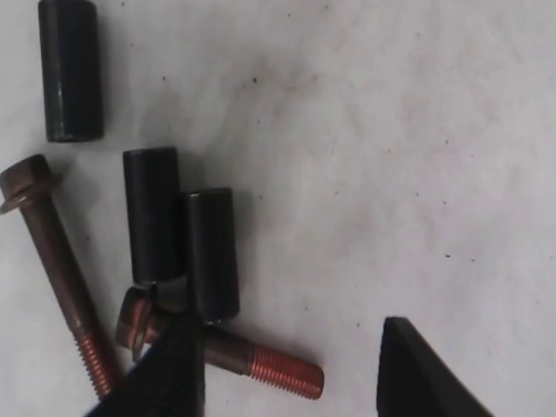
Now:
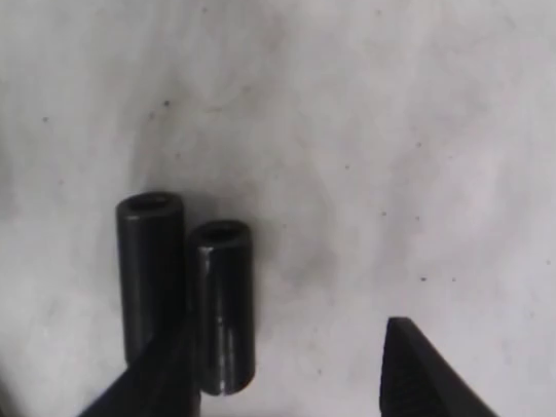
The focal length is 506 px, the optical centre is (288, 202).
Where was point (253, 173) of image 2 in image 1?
[314, 144]
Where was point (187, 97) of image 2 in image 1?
[273, 77]
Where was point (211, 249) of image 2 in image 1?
moved
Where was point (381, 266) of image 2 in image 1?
[410, 241]
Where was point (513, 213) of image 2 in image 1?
[521, 211]
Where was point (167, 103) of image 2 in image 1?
[254, 79]
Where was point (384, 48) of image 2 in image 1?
[426, 61]
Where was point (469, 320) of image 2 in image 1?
[481, 305]
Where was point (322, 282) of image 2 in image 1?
[359, 249]
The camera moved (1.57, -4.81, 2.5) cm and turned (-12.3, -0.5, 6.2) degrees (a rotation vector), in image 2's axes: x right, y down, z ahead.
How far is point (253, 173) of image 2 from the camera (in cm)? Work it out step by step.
In image 1: (314, 144)
Lens distortion: small
Corrected for the turn = (314, 144) rotated by (12.3, 0.5, -6.2) degrees = (307, 27)
Parallax in y = 27 - 173 = -146 px
Pixels from centre = 27 - 202 = -175 px
Depth = (focal length * move down - pixels from centre * move ahead) / parallax = (506 * (-4.81) - (-175) * 2.5) / (-146) = (-2433.86 - (-437.5)) / (-146) = -1996.36 / (-146) = 13.7 cm
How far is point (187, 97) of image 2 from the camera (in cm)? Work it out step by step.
In image 1: (273, 77)
Lens distortion: small
Corrected for the turn = (273, 77) rotated by (12.3, 0.5, -6.2) degrees = (256, -44)
Parallax in y = -44 - 97 = -141 px
Pixels from centre = -44 - 202 = -246 px
Depth = (focal length * move down - pixels from centre * move ahead) / parallax = (506 * (-4.81) - (-246) * 2.5) / (-141) = (-2433.86 - (-615)) / (-141) = -1818.86 / (-141) = 12.9 cm
